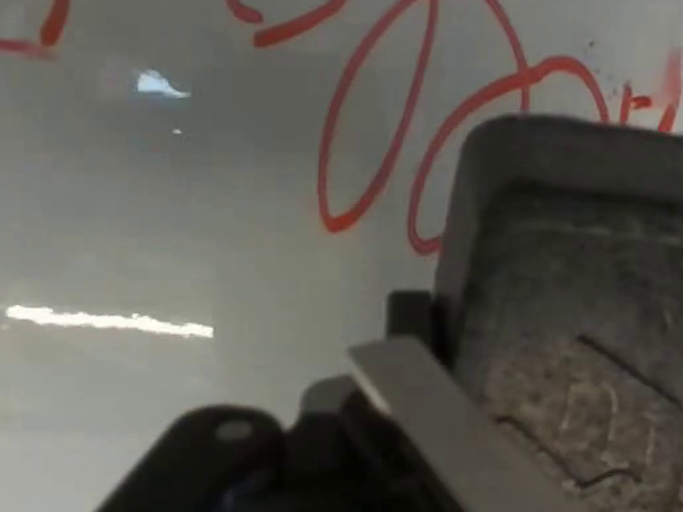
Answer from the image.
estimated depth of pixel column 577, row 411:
6 in
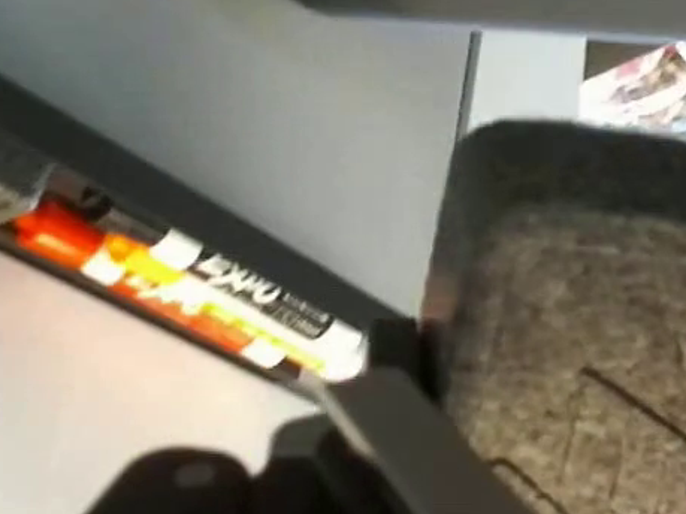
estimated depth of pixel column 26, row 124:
13 in
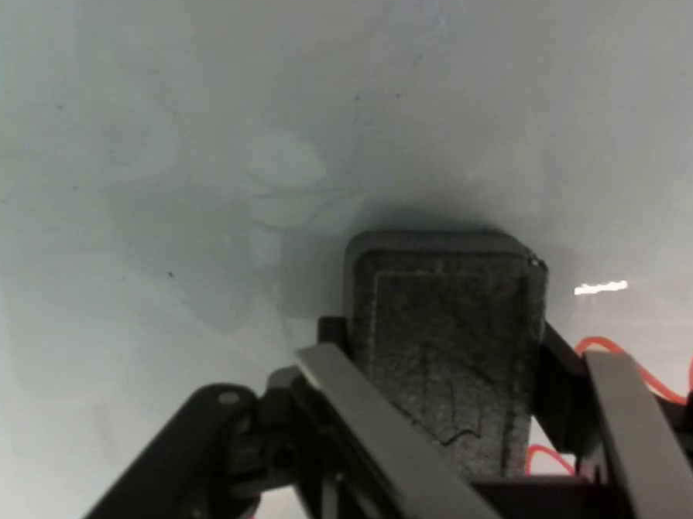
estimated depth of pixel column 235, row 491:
4 in
